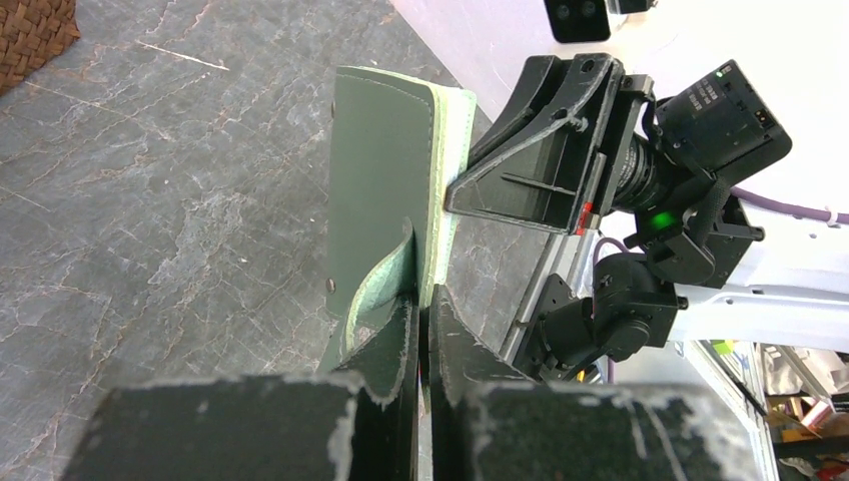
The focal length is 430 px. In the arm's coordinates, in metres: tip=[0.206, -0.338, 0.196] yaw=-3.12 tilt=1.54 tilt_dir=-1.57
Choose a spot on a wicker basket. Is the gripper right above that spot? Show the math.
Wicker basket: at (39, 32)
Where the gripper would land: (250, 417)
Offset right in the image: about -0.187 m
Offset up in the image: about 0.184 m
Image right, in the arm's axes = (cos(yaw), sin(yaw)) = (cos(-3.12), sin(-3.12)) = (-1.000, -0.022)
Image up, in the arm's axes = (-sin(yaw), cos(yaw)) = (0.022, -1.000)
Move = offset right * image right + offset up * image up = -0.187 * (-1.000, -0.022) + 0.184 * (0.022, -1.000) = (0.191, -0.180) m
Target = tip + move = (0.206, -0.338) + (0.191, -0.180) = (0.397, -0.518) m
Length of the move = sqrt(0.191^2 + (-0.180)^2) = 0.262 m
Lined up (within 0.02 m)? 0.262 >= 0.02, so no
